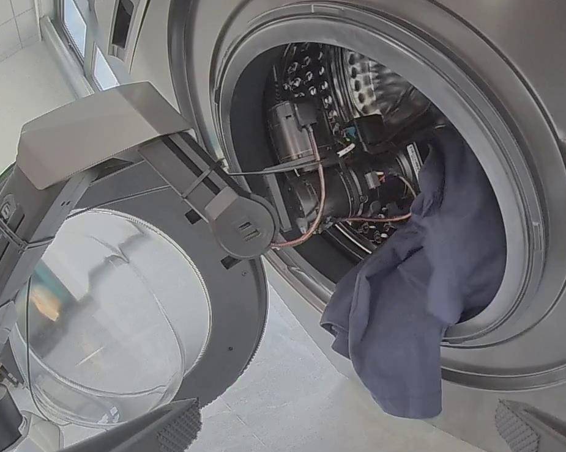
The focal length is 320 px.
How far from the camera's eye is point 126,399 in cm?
44.3

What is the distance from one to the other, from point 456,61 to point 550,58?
41 mm

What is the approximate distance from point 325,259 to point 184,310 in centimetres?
20.6

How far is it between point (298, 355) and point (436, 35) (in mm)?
808

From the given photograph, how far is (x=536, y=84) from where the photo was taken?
0.323 ft

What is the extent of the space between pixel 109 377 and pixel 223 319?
0.210 m

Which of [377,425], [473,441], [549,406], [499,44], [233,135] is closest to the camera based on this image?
[499,44]

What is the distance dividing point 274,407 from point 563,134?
0.777 meters

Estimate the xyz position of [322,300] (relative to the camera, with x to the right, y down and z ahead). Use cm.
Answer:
(5.5, 10.5, 44.3)

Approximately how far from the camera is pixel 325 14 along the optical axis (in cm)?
15.1

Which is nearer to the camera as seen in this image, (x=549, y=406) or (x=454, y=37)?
(x=454, y=37)

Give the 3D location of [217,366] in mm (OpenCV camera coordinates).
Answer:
(-105, 213, 463)

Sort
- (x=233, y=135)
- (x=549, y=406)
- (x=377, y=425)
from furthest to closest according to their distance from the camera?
(x=377, y=425) → (x=233, y=135) → (x=549, y=406)

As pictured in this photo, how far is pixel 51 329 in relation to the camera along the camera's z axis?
0.396 meters

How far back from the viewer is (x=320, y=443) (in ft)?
1.818

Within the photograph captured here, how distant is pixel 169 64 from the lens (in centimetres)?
30.9

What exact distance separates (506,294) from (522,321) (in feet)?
0.104

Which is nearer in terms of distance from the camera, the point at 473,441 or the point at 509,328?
the point at 509,328

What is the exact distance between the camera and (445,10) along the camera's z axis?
0.111 metres

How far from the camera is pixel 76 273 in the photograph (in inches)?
15.27

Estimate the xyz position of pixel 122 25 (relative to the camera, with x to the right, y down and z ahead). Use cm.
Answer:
(-19.5, -23.4, 32.7)

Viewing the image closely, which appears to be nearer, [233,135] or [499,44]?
[499,44]

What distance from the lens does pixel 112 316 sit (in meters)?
0.412
